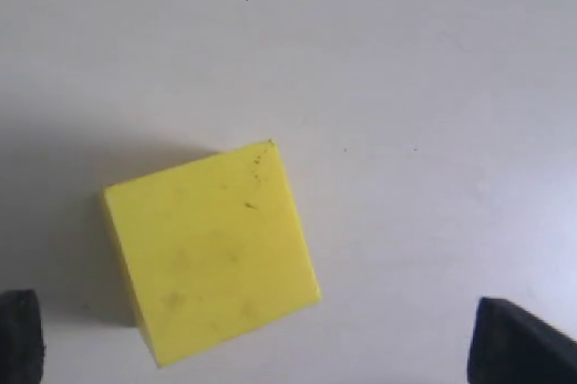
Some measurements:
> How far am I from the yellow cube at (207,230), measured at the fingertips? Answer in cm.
The fingertips are 6.1 cm from the yellow cube at (207,230).
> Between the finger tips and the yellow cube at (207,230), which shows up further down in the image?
In the image, the finger tips appear further down.
